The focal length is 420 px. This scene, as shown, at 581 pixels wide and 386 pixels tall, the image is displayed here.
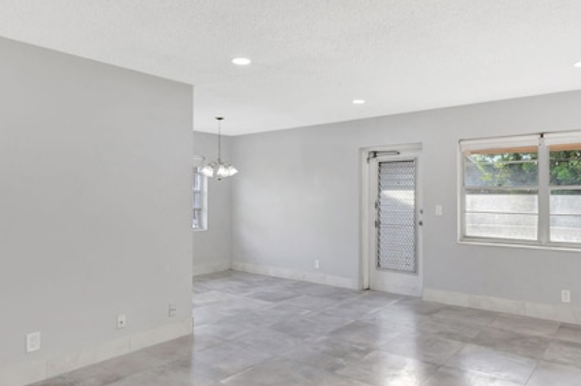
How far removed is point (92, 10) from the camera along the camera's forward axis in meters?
2.79

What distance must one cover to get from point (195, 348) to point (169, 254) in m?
0.93

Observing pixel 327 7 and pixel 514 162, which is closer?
pixel 327 7

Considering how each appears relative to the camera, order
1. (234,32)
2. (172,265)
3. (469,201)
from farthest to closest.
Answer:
1. (469,201)
2. (172,265)
3. (234,32)

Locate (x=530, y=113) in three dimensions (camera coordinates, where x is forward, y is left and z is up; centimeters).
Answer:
(451, -275, 91)

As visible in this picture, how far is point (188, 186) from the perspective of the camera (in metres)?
4.50

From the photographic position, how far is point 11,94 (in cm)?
338

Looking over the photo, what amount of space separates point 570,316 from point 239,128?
5.40 meters

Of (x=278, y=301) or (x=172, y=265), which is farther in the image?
(x=278, y=301)

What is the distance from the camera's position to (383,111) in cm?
562

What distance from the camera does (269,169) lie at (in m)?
7.42

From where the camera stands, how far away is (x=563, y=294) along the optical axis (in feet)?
14.0

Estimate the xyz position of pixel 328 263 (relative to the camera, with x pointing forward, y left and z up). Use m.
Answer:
(6.55, -0.62, -1.09)

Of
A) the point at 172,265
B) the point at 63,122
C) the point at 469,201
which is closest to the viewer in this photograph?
the point at 63,122

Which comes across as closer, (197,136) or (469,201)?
(469,201)

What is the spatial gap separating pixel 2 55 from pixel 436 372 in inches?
159

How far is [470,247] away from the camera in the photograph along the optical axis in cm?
498

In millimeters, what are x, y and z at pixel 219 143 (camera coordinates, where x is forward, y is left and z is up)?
(7834, 1254, 898)

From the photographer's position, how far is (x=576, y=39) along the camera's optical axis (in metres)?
2.84

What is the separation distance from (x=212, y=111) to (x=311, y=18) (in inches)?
129

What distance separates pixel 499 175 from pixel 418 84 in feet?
5.54

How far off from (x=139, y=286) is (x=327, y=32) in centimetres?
284

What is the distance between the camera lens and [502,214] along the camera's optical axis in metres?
4.85
